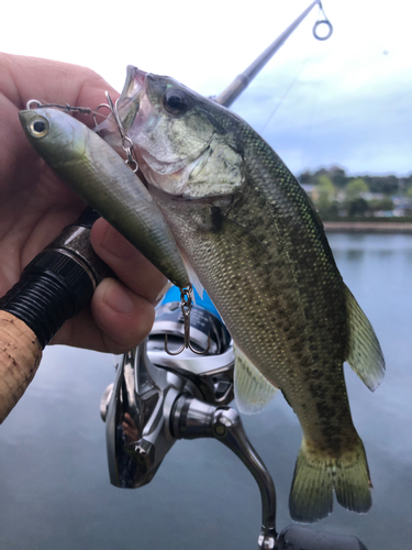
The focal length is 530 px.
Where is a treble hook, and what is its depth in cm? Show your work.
Pixel: (121, 131)
Endpoints: (106, 92), (136, 171)
Size in the image = √((136 - 106)² + (171 - 92)²) = 85 px
Real size ≈ 2.7 cm
Depth = focal length · real size / size in the image = 530 · 2.7 / 85 = 16.8 cm
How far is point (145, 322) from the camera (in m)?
0.228
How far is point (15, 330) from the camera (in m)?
0.154
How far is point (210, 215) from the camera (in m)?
0.184
